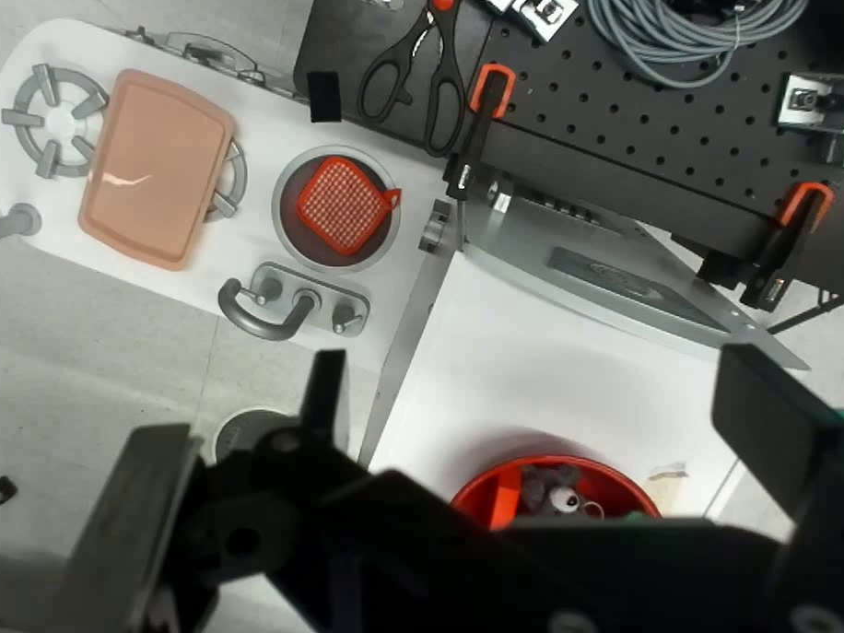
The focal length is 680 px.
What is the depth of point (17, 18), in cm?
129.1
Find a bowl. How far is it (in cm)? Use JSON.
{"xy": [552, 460], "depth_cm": 45.1}
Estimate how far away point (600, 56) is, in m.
0.526
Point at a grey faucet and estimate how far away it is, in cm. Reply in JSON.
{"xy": [268, 330], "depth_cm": 76.1}
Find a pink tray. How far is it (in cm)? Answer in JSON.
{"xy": [157, 168], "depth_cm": 84.1}
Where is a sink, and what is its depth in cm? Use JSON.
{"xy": [317, 248], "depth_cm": 88.6}
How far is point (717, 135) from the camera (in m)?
0.536
